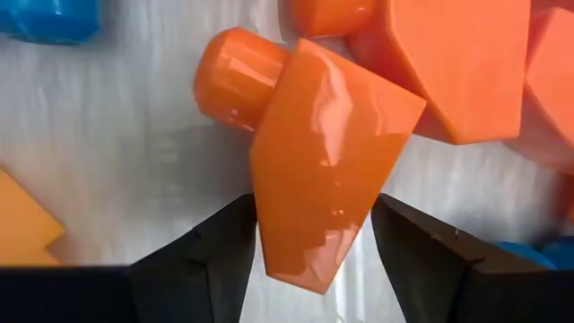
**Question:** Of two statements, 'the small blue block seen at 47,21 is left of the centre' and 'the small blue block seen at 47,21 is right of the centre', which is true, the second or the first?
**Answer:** The first.

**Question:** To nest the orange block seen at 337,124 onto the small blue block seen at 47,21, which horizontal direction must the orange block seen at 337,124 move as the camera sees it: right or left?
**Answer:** Left.

